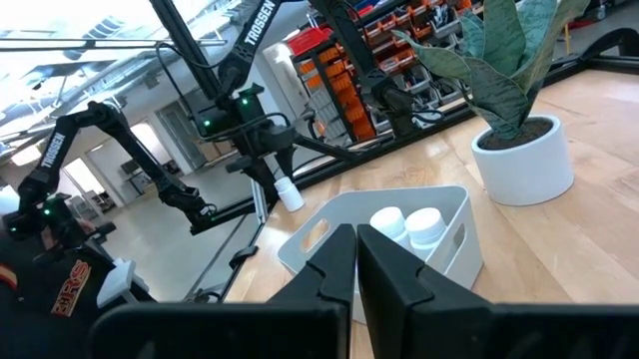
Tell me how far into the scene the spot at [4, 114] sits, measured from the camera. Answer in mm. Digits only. 4060
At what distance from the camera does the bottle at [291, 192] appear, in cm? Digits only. 73.6
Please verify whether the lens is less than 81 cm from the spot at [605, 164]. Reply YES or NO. YES.
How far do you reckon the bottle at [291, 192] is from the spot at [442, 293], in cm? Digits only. 68.2
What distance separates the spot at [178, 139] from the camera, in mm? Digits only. 4903
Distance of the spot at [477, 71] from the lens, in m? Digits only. 0.332
